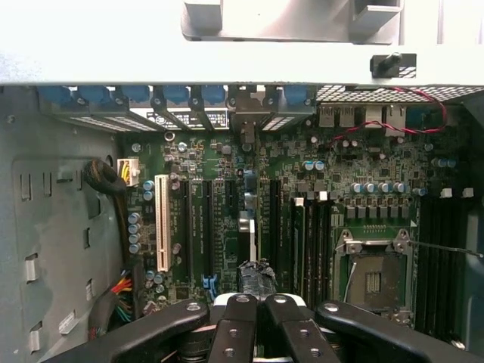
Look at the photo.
The camera depth at the gpu at column 255, row 227 is 21.6 cm.
The Euclidean distance from point column 303, row 330 to the gpu at column 255, row 227 measures 13.0 cm.
Seen from the camera, point column 192, row 143 lies further off than point column 27, row 59 by about 15.3 cm.
